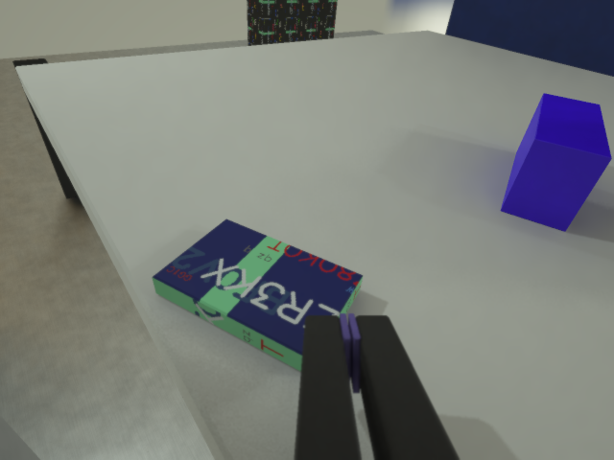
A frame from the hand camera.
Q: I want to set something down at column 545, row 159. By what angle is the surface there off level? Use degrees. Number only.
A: 90
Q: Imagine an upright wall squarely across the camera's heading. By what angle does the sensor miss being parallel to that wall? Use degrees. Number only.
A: 38
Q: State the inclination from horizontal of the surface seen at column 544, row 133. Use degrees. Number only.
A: 0
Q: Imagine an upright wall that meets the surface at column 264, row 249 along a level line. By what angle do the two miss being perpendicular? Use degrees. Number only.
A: 0
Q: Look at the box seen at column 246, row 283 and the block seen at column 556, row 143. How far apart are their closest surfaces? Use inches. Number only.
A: 5
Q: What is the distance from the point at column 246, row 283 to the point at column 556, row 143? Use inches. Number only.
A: 7
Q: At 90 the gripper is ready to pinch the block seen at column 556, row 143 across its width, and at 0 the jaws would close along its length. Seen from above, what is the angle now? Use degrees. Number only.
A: 61
